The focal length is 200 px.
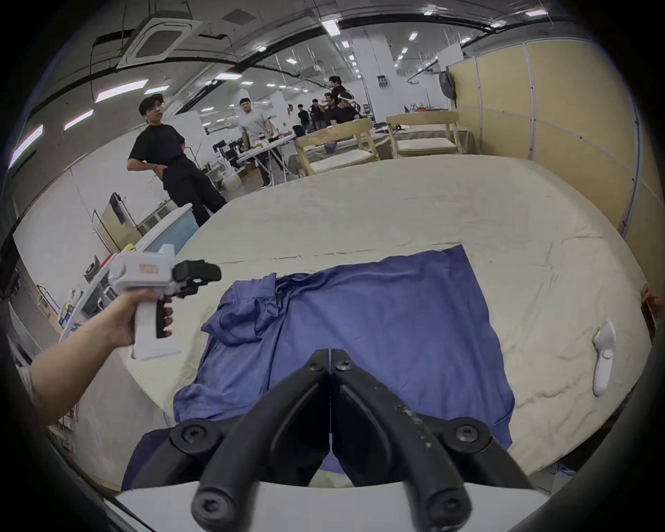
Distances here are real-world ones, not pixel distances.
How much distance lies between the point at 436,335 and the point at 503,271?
7.80 inches

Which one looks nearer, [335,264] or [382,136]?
[335,264]

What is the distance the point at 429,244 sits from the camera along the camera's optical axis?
0.393 meters

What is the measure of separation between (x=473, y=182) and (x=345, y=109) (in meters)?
2.999

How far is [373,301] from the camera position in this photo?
0.333 metres

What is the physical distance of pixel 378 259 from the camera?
40.4 centimetres

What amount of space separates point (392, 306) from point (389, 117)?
1.372 metres

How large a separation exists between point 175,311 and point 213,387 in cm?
36.4

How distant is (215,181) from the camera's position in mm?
4739

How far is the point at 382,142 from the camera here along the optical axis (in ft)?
5.316

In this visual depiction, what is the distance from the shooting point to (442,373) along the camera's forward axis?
21.2 cm

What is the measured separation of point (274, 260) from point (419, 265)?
35.8 centimetres

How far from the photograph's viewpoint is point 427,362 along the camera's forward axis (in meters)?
0.231

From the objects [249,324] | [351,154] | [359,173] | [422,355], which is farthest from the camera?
[351,154]

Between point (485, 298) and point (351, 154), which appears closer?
point (485, 298)

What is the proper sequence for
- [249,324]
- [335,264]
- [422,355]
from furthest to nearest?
[335,264]
[249,324]
[422,355]

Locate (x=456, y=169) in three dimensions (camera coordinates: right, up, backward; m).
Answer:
(0.519, 0.408, -0.650)

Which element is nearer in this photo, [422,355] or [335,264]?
[422,355]

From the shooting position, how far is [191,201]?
124.2 cm

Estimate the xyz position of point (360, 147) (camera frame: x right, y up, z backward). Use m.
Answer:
(0.238, 1.016, -1.465)

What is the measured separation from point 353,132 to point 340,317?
44.76 inches

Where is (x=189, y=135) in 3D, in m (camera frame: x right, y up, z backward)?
(-4.563, 4.190, -4.205)

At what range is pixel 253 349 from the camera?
1.052ft
